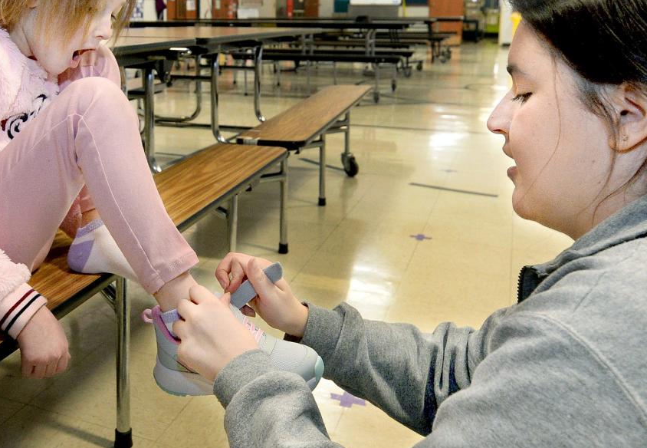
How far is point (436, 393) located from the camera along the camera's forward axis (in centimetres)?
86

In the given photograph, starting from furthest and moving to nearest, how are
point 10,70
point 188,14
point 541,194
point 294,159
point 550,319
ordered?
point 188,14
point 294,159
point 10,70
point 541,194
point 550,319

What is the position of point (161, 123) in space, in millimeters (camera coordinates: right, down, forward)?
(-975, -602, 4063)

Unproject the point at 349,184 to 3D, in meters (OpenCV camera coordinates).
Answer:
(0.14, -0.21, 3.59)

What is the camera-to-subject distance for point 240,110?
5.92 meters

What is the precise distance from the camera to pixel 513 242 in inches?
108

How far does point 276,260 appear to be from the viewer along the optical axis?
8.28 ft

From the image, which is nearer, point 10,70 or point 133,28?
point 10,70

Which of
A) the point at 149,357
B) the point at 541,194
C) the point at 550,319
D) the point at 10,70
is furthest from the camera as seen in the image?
the point at 149,357

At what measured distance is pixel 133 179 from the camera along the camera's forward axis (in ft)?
3.51

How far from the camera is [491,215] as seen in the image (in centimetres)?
313

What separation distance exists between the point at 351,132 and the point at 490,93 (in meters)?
3.15

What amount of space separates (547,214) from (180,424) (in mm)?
1090

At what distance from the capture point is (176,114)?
5607 mm

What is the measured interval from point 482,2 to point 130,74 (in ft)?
48.3

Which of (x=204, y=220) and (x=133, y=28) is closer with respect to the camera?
(x=204, y=220)

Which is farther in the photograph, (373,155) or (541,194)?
(373,155)

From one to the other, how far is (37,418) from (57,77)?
28.9 inches

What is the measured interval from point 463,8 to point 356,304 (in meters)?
14.4

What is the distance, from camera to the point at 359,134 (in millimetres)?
4975

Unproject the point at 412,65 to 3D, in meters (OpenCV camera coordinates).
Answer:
(1.43, -2.56, 10.97)

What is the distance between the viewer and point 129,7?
139cm

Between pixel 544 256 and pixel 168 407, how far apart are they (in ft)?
5.28
